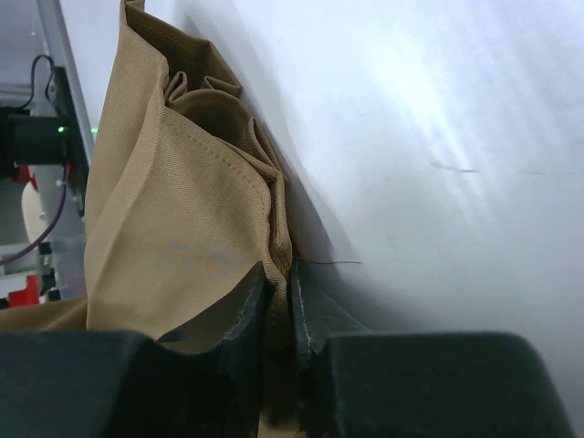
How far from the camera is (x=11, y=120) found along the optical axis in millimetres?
425

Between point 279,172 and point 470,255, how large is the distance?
0.242ft

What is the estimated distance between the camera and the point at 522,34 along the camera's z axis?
0.260 ft

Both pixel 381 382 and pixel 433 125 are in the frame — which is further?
pixel 433 125

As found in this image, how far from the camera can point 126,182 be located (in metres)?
0.186

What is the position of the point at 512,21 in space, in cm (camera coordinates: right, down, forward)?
(4.9, -4.5, 8.0)

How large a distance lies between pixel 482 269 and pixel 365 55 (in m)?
0.071

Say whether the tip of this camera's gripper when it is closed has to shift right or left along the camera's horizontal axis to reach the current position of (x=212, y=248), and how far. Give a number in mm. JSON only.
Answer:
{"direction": "left", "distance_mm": 30}

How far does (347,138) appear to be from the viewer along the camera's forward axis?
12.0 cm

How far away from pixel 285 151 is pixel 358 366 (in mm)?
119

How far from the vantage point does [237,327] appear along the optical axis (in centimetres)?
8.1

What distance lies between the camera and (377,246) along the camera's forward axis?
117mm

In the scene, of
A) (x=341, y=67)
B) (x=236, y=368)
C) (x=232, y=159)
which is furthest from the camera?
(x=232, y=159)

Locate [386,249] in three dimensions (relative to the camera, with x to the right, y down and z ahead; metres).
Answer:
(0.029, 0.009, 0.113)

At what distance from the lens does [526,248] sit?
0.085 m

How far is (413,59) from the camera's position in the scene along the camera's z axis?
99mm

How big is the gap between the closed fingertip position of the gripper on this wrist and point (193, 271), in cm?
4.6

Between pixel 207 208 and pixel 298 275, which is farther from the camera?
pixel 207 208

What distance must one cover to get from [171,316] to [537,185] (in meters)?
0.170

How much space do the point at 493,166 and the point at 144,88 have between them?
15.0 cm

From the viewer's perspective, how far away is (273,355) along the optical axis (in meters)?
0.127

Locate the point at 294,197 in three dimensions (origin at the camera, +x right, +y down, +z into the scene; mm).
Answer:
(0, -10, 143)

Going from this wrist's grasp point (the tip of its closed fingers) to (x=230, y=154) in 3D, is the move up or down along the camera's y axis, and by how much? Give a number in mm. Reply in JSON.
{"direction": "up", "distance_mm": 46}

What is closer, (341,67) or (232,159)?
(341,67)

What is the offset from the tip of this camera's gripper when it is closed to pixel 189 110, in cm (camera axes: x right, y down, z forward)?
(-4.0, -6.7, 0.5)

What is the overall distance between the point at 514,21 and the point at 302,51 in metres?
0.069

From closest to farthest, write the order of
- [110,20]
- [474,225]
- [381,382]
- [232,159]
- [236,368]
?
[381,382] < [236,368] < [474,225] < [232,159] < [110,20]
